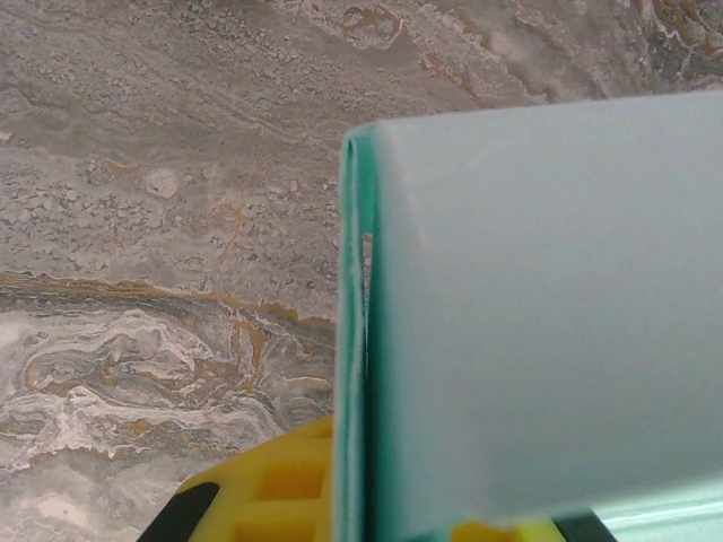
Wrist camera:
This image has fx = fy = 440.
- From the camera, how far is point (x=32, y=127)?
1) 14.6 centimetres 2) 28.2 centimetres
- 1
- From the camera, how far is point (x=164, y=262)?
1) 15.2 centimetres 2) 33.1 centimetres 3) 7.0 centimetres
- 1
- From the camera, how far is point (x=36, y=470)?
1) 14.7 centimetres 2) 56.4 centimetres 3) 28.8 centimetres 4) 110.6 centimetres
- 1
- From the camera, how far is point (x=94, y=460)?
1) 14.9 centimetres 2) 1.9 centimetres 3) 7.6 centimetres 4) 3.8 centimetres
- 1
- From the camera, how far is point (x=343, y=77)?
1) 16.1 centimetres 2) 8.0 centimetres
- 1
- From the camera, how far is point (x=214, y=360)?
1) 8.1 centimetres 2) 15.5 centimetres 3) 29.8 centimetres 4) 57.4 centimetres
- 2
